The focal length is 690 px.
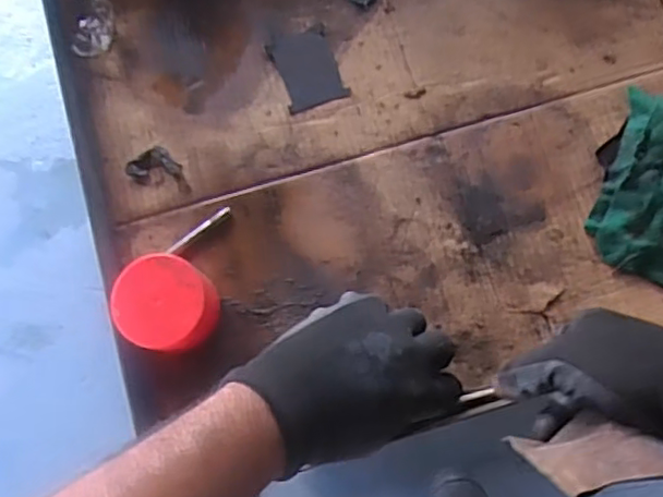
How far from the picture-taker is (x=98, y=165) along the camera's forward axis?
20.99 inches

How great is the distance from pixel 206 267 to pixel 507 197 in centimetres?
23.4

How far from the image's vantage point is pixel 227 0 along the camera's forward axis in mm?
569

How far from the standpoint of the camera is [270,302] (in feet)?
1.668

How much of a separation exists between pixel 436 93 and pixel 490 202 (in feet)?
0.324

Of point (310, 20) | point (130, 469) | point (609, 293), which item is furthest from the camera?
point (310, 20)

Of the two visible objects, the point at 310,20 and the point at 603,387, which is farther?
the point at 310,20

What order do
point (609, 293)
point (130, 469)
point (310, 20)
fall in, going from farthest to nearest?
1. point (310, 20)
2. point (609, 293)
3. point (130, 469)

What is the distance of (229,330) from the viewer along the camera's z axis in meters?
0.508

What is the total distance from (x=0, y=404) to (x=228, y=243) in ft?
3.599

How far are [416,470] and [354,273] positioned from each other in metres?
0.916

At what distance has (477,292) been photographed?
506 mm

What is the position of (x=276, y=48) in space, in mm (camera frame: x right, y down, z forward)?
(-45, -162, 556)

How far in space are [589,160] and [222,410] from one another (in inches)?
13.29

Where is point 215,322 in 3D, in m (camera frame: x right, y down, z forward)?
(-0.084, 0.053, 0.498)

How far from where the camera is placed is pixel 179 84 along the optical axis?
0.553 m

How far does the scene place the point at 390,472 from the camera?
1315 millimetres

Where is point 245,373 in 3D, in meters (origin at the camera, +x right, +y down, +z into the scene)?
(-0.049, 0.071, 0.393)

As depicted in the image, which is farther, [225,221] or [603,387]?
[225,221]

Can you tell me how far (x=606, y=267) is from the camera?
1.655ft

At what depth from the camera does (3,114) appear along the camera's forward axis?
1.470 m

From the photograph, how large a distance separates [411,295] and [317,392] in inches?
5.68
